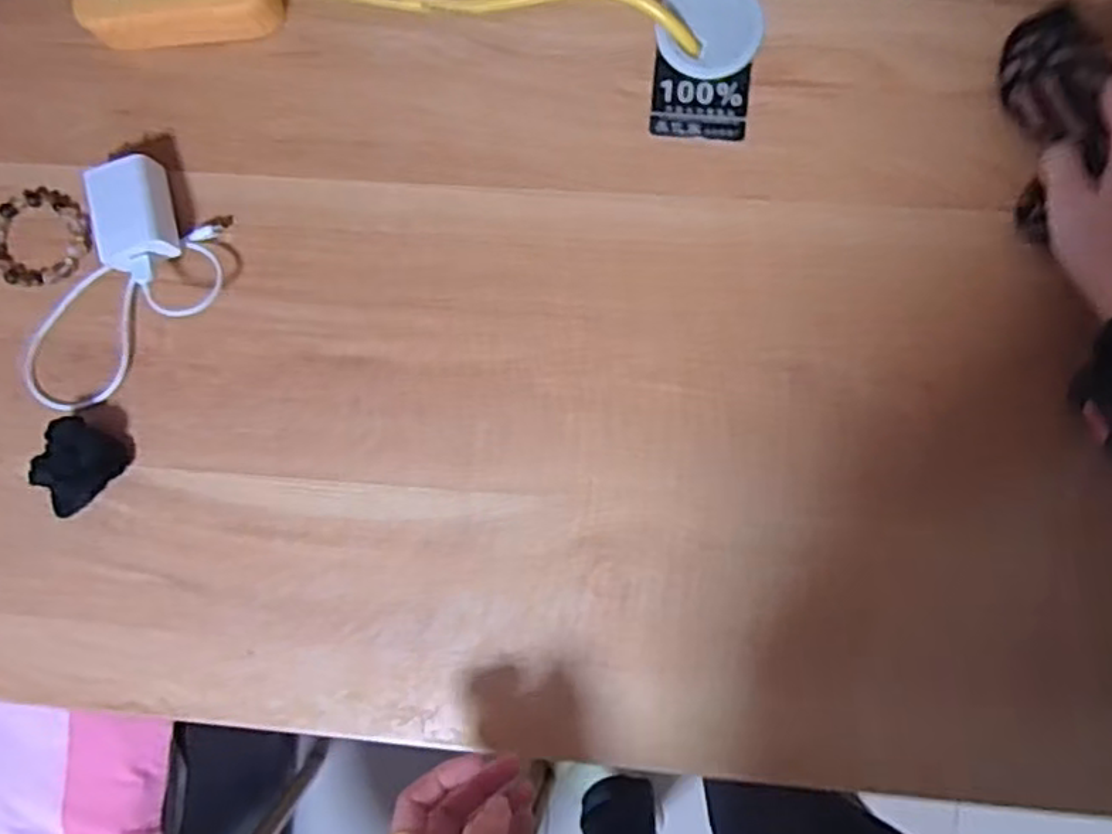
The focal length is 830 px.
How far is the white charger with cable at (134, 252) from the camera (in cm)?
51.8
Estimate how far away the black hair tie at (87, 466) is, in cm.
52.3
